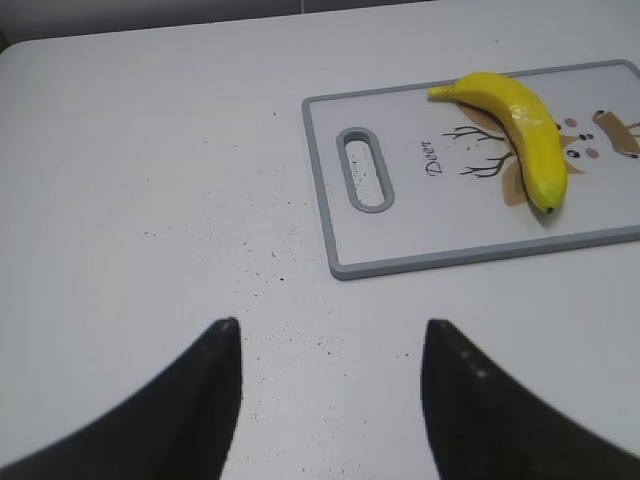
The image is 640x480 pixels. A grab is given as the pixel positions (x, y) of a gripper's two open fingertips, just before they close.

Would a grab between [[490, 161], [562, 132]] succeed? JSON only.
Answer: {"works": true}

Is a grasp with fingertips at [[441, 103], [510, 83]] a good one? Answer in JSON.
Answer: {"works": false, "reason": "off_balance"}

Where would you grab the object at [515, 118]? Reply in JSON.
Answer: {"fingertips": [[484, 146], [560, 125]]}

